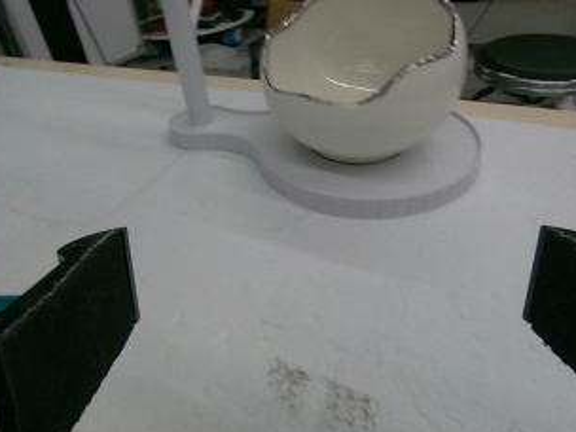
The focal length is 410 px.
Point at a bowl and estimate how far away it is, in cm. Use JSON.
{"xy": [364, 57], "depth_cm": 31.7}
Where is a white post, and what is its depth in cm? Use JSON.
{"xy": [192, 65], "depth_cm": 32.7}
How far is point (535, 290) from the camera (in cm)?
8.9
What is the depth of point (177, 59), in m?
0.33
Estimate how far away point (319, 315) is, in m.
0.21
